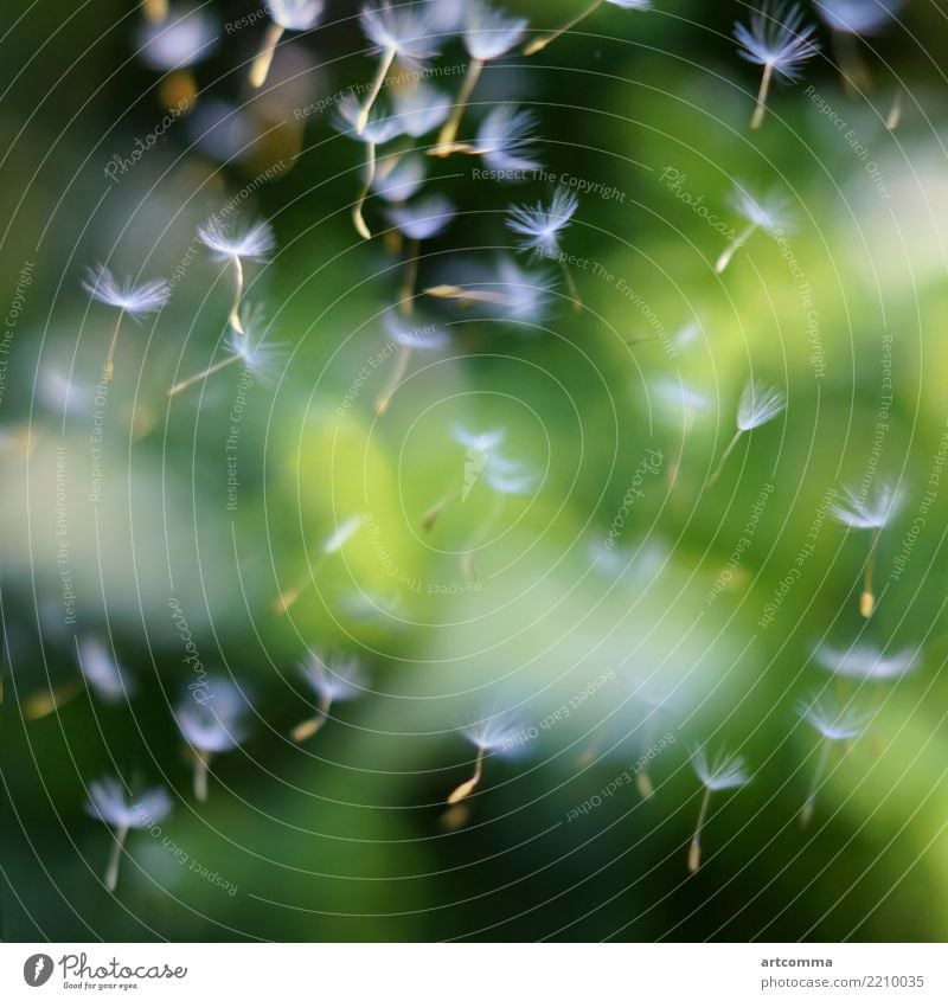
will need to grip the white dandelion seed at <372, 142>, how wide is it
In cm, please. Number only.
0.7
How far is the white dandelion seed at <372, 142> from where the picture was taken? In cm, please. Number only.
14.1
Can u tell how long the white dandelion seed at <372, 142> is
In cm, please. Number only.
1.4
